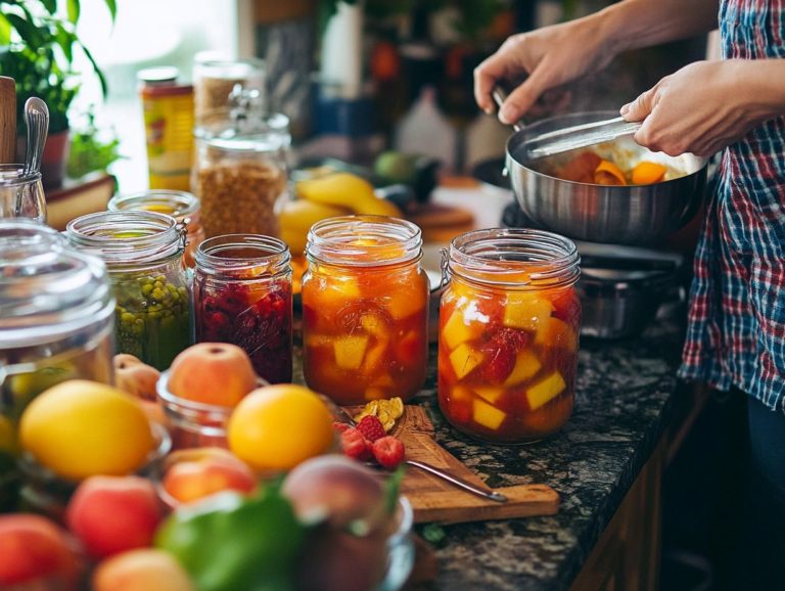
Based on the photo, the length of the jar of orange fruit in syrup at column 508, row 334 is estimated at 0.154 meters.
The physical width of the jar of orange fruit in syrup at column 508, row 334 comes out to 0.100 meters.
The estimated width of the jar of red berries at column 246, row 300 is 0.075 meters.
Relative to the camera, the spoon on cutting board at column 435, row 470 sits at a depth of 1.035 meters.
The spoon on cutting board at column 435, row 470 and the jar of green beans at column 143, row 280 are 0.255 meters apart.
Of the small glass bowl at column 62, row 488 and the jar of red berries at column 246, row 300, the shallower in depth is the small glass bowl.
